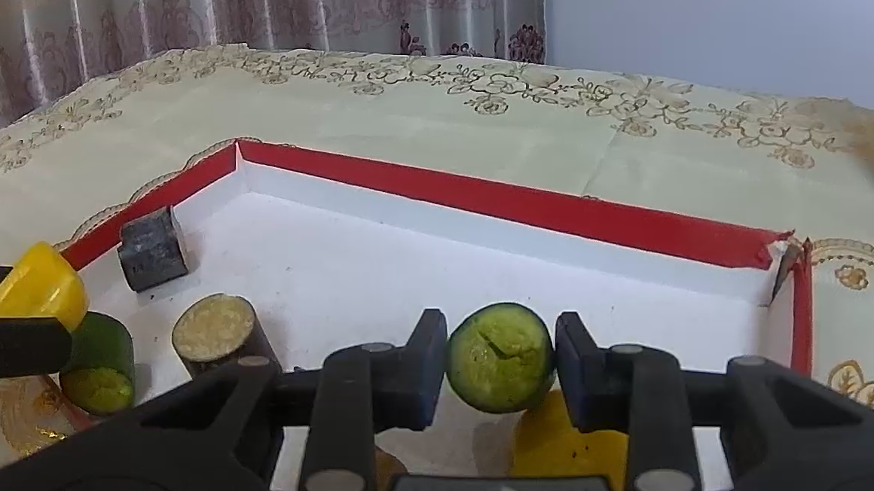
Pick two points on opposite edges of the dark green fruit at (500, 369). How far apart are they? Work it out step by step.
Actual size: about 2.8 cm
Opposite edges: (500, 303), (500, 413)
Apparent size = 413 - 303 = 110 px
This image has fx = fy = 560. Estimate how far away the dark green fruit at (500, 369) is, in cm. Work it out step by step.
Depth = focal length * actual size / apparent size = 560 * 2.8 / 110 = 14.3 cm
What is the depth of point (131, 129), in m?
0.450
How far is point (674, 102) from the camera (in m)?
0.465
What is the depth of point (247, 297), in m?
0.246
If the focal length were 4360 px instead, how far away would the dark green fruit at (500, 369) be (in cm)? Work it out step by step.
Depth = focal length * actual size / apparent size = 4360 * 2.8 / 110 = 111.0 cm
